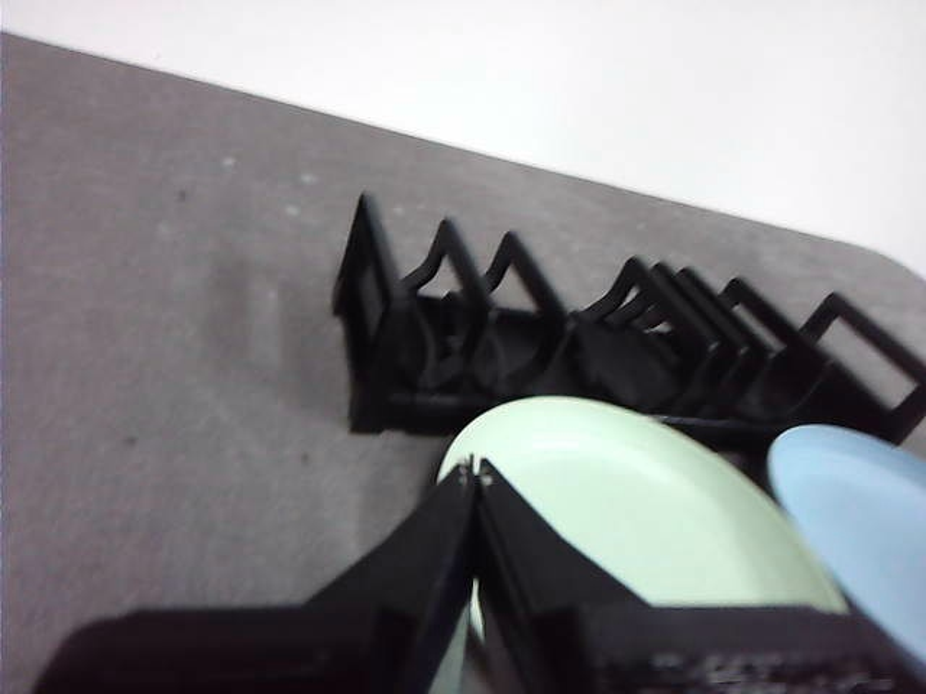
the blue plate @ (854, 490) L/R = right
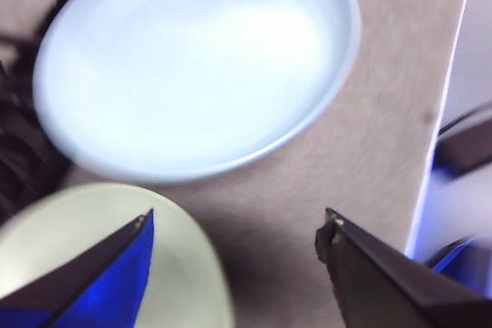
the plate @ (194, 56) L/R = left
